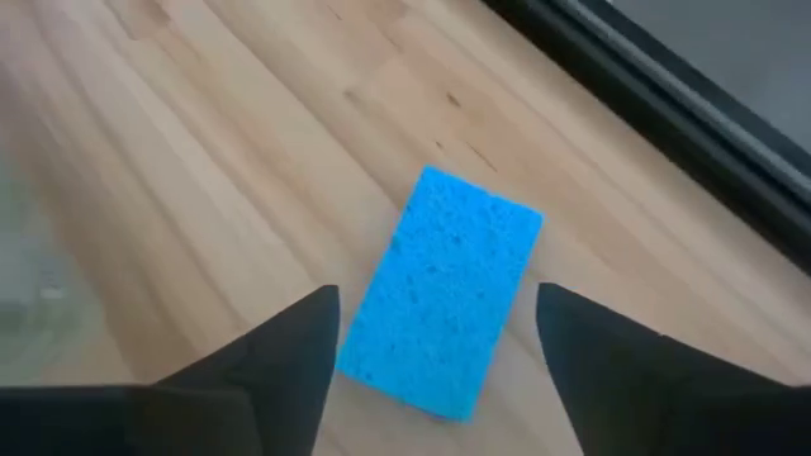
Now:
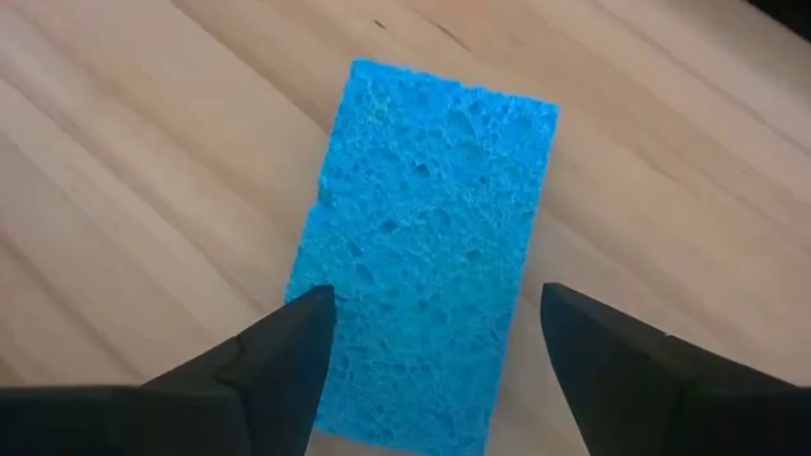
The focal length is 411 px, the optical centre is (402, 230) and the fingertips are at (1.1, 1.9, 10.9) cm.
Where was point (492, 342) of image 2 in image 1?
[485, 351]
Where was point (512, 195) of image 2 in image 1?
[508, 264]
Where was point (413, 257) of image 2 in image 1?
[444, 291]
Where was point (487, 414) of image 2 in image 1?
[476, 394]
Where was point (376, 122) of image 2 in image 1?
[433, 207]
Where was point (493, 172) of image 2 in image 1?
[499, 249]
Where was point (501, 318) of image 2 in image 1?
[492, 337]
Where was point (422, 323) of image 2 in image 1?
[444, 332]
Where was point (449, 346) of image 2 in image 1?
[458, 349]
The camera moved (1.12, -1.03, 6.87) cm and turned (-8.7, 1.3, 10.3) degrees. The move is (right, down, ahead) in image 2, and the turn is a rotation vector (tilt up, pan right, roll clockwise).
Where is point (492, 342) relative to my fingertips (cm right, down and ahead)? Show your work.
In image 1: (485, 351)
Lens distortion: small
Corrected for the turn = (485, 351) rotated by (8.7, -1.3, -10.3) degrees = (487, 270)
Disparity in y = 270 - 342 = -72 px
Pixels from centre = 270 - 230 = 40 px
Depth = (focal length * move down - pixels from centre * move ahead) / disparity = (411 * (-1.03) - 40 * 6.87) / (-72) = (-423.33 - 274.8) / (-72) = -698.13 / (-72) = 9.7 cm
Right of the camera = (x - centre x) * depth / focal length = (492 - 402) * 9.7 / 411 = 2.1 cm
Down from the camera = (y - centre y) * depth / focal length = (342 - 230) * 9.7 / 411 = 2.6 cm
Offset = (right, down, depth) - fingertips = (2.1, 2.6, 9.7) - (1.1, 1.9, 10.9) = (1.0, 0.7, -1.2) cm
Between the fingers? yes
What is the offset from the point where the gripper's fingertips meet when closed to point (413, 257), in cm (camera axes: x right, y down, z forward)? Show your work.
In image 1: (444, 291)
Lens distortion: small
Corrected for the turn = (444, 291) rotated by (8.7, -1.3, -10.3) degrees = (439, 221)
Disparity in y = 221 - 257 = -36 px
Pixels from centre = 221 - 230 = -9 px
Depth = (focal length * move down - pixels from centre * move ahead) / disparity = (411 * (-1.03) - (-9) * 6.87) / (-36) = (-423.33 - (-61.83)) / (-36) = -361.5 / (-36) = 10.0 cm
Right of the camera = (x - centre x) * depth / focal length = (413 - 402) * 10.0 / 411 = 0.3 cm
Down from the camera = (y - centre y) * depth / focal length = (257 - 230) * 10.0 / 411 = 0.7 cm
Offset = (right, down, depth) - fingertips = (0.3, 0.7, 10.0) - (1.1, 1.9, 10.9) = (-0.8, -1.2, -0.9) cm
Between the fingers? maybe
